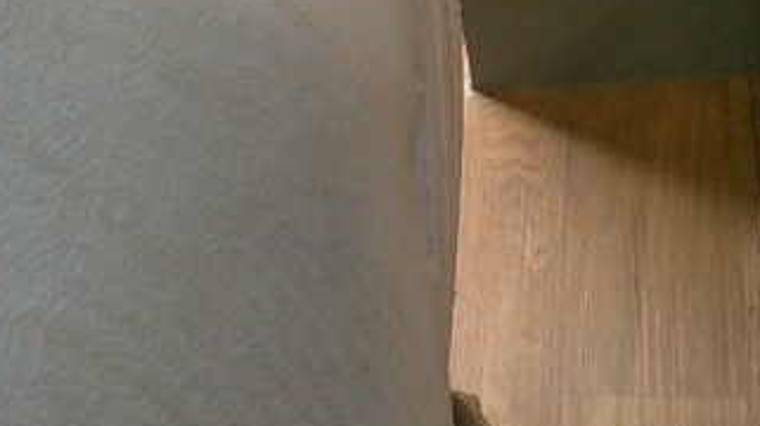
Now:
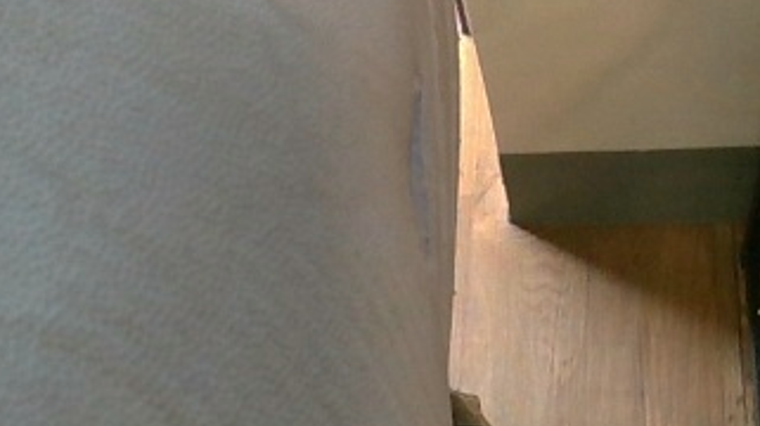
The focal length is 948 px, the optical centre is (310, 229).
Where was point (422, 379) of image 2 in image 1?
on the gripper
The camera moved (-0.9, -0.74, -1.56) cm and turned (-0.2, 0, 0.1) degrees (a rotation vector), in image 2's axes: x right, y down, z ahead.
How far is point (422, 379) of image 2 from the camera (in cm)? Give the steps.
Same point in image 1: it moves with the camera, so can't triangulate
Estimated depth ≈ 7.2 cm
